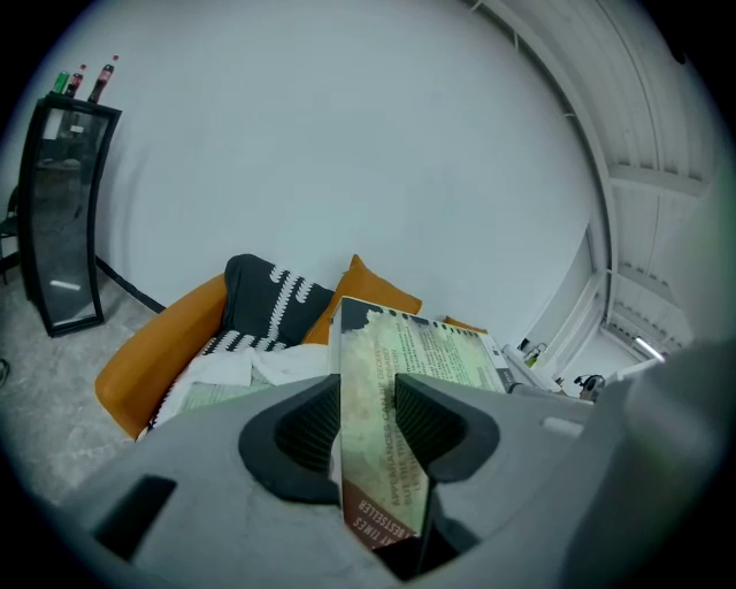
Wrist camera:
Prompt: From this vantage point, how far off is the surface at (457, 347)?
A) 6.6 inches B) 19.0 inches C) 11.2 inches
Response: A)

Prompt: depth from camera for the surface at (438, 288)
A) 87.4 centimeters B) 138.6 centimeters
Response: A)

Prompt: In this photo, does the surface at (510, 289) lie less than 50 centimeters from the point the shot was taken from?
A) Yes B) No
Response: B)

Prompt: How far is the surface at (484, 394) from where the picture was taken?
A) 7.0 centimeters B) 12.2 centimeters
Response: A)

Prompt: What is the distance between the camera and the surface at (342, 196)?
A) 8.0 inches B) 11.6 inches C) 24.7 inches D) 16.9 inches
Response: C)

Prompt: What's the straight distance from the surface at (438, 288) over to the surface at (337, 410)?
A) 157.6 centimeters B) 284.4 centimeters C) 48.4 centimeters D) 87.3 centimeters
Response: D)

